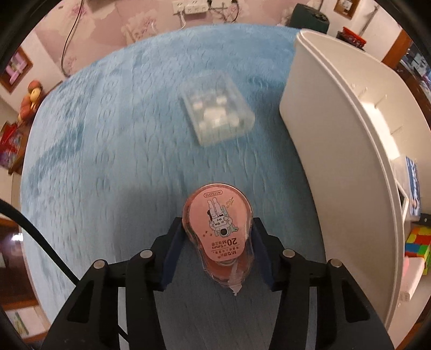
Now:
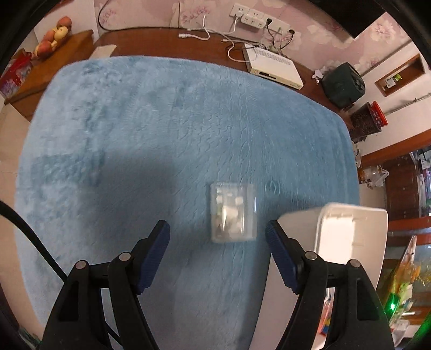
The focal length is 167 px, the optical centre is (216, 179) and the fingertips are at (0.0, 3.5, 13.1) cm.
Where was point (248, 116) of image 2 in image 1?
[204, 46]
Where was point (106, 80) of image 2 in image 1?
[77, 84]
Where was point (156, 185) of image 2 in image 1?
[128, 122]
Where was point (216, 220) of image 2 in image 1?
[200, 125]
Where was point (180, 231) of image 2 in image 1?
[161, 152]
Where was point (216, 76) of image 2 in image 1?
[166, 38]
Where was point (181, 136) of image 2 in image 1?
[145, 79]
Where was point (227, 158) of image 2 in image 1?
[194, 74]
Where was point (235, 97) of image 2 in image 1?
[187, 41]
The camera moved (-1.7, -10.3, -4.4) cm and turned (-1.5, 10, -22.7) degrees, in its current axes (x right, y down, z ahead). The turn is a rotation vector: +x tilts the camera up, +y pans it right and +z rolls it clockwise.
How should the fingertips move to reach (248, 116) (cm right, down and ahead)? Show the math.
In image 1: (204, 46)
Lens distortion: too large to triangulate
Depth ≈ 22.3 cm
Right of the camera ≈ 4.6 cm
Down from the camera ≈ -9.1 cm
From the fingertips = (right, down, depth) − fingertips = (4.6, -9.1, 22.3) − (0.0, 3.5, 13.1) = (4.6, -12.6, 9.2) cm
If I closed now, would that point be between the fingertips? no
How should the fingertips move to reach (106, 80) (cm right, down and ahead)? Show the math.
In image 1: (77, 84)
Lens distortion: too large to triangulate
Depth ≈ 17.3 cm
Right of the camera ≈ -16.3 cm
Down from the camera ≈ -14.7 cm
From the fingertips = (right, down, depth) − fingertips = (-16.3, -14.7, 17.3) − (0.0, 3.5, 13.1) = (-16.3, -18.2, 4.2) cm
If I closed now, would that point be between the fingertips? no
